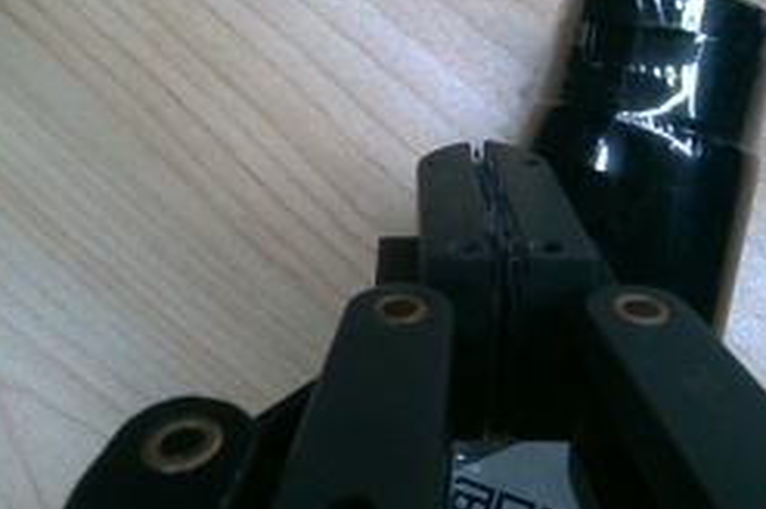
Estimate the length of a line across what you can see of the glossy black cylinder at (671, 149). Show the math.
Real span ≈ 3.1 cm
Edges: (538, 121), (753, 167)
Span in pixels = sqrt((753 - 538)^2 + (167 - 121)^2) = 220 px
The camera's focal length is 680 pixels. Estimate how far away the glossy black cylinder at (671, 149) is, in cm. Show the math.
Distance = focal length * real span / span in pixels = 680 * 3.1 / 220 = 9.6 cm
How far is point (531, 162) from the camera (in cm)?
9.8
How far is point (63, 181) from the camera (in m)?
0.14
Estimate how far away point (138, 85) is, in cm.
14.7
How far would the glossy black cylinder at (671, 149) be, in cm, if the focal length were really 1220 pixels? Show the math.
Distance = focal length * real span / span in pixels = 1220 * 3.1 / 220 = 17.2 cm
